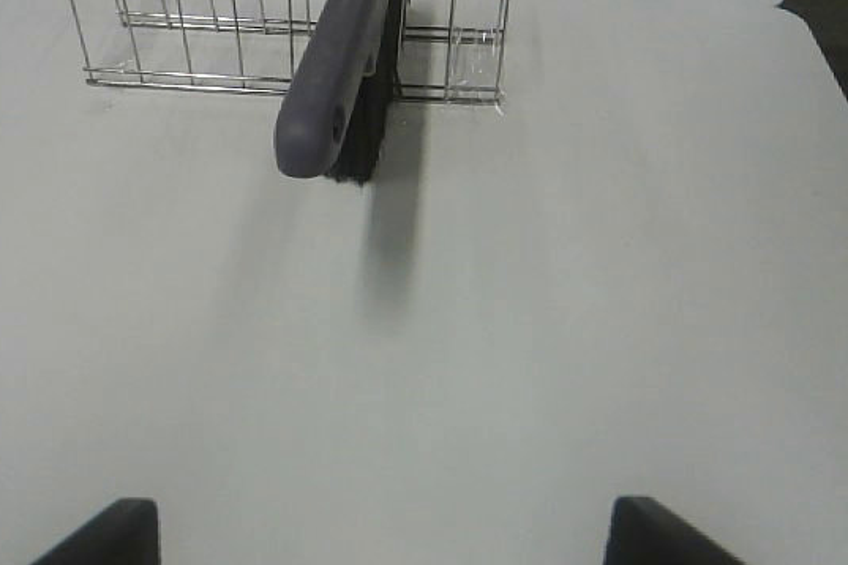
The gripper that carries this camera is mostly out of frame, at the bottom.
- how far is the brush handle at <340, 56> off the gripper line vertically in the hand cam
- up by 6.8 centimeters
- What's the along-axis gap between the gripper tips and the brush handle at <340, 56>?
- 29.6 centimeters
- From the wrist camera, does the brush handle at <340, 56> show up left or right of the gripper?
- left
